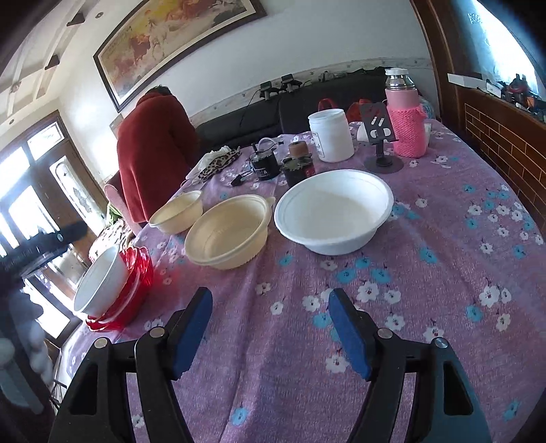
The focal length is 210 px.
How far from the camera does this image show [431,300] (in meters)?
0.159

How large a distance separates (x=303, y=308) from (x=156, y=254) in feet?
1.172

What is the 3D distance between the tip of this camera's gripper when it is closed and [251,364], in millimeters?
115

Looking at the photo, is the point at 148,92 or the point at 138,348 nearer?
the point at 138,348

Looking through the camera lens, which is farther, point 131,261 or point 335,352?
point 131,261

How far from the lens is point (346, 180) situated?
11.48 inches

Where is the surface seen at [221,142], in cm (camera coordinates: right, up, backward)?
(-39.3, 76.2, -156.9)

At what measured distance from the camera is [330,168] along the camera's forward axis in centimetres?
41.8

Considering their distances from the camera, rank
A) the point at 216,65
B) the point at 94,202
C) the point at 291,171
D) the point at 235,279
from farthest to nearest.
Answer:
1. the point at 94,202
2. the point at 216,65
3. the point at 291,171
4. the point at 235,279

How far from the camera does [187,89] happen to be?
1.489 meters

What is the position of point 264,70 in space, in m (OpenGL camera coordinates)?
(-0.042, 1.323, -1.297)

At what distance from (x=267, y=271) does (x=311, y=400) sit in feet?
0.574

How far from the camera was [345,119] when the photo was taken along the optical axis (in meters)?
0.376

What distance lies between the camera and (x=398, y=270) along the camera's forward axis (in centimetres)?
20.2

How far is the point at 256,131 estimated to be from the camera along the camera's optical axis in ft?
4.741

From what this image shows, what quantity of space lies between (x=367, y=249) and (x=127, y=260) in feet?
1.270

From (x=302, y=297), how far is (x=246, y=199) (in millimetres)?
193

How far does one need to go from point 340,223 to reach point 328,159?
213mm

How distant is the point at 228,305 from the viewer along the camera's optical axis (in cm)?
25.6

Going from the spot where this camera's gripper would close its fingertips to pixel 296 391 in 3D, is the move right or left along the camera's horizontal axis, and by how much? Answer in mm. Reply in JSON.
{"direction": "right", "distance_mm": 23}

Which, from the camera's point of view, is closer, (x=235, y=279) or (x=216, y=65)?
(x=235, y=279)

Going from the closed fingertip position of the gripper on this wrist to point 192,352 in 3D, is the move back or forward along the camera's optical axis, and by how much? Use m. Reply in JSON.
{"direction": "back", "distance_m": 0.053}

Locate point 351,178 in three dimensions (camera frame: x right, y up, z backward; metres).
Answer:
(0.121, 0.083, -0.285)

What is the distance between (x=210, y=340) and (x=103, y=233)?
286.4 cm

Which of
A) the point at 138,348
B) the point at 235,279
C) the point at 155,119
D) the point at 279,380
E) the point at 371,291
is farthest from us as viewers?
the point at 155,119

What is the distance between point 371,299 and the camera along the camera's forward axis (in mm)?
191

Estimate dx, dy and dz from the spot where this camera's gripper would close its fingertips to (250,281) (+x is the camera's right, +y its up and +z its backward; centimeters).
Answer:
(-2.6, -2.5, -14.1)
